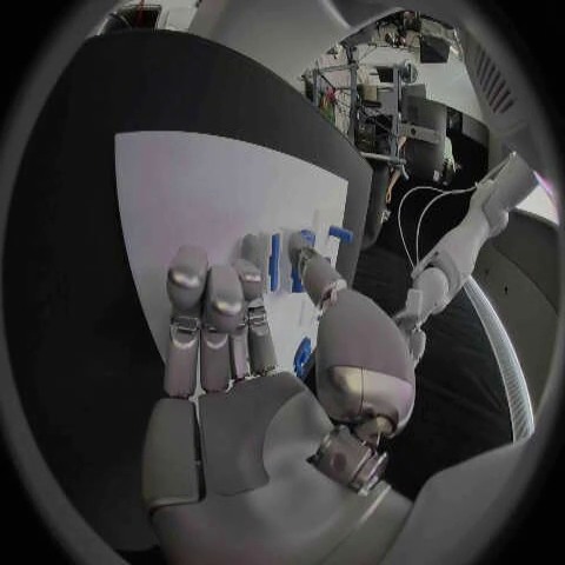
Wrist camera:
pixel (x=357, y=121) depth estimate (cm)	88.4
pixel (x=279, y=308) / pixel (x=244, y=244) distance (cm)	10.1
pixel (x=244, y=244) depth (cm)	14.0
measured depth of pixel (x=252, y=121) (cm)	10.7
